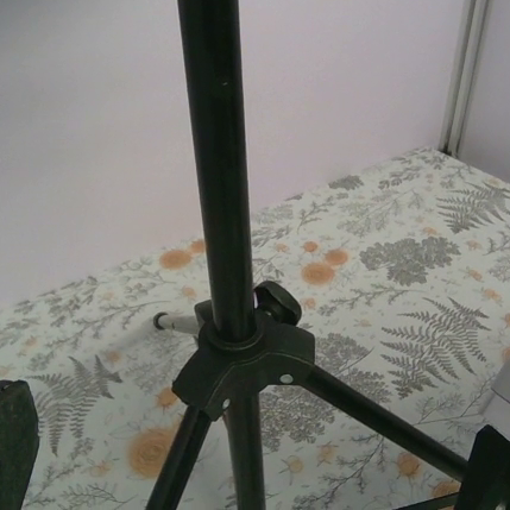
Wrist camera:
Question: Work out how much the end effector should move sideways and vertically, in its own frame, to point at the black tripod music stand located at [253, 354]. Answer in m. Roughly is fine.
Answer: left 0.01, then down 0.08

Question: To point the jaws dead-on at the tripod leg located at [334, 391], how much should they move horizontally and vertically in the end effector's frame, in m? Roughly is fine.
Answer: right 0.03, then down 0.11

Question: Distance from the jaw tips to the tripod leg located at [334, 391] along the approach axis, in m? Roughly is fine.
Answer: 0.12

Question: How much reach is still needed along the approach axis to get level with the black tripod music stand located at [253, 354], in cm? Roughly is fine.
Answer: 11

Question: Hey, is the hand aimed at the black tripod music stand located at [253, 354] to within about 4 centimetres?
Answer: no

